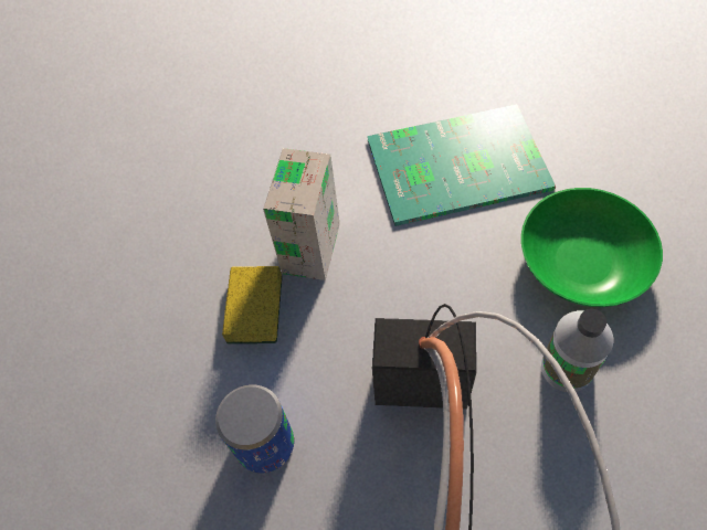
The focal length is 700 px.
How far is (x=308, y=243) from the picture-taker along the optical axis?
2.951 ft

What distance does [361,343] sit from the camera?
92.7 centimetres

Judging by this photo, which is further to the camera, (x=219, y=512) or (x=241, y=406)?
(x=219, y=512)

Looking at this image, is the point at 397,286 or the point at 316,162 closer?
the point at 316,162

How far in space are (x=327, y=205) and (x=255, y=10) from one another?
54.4cm

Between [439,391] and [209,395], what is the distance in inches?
11.73

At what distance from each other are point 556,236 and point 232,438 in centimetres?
53.1

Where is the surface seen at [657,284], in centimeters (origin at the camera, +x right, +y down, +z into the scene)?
(42.0, 2.7, 94.6)

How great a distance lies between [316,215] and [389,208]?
205 millimetres

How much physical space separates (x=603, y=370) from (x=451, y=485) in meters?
0.416

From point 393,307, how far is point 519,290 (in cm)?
17.6

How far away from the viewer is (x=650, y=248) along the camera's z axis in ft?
3.080

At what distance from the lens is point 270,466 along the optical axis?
0.827m

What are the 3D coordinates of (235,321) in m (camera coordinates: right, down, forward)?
(-0.155, 0.075, 0.924)

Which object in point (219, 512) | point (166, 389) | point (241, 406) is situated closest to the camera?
point (241, 406)

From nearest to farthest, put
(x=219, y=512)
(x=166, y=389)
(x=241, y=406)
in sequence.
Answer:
1. (x=241, y=406)
2. (x=219, y=512)
3. (x=166, y=389)

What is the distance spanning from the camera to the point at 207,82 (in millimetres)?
1187

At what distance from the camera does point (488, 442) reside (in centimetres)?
85.1

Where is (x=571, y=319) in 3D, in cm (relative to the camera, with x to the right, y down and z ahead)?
(25.5, 6.4, 80.4)

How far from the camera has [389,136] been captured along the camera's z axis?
1.094 metres

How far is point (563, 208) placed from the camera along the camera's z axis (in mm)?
989

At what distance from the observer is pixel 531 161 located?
3.456ft
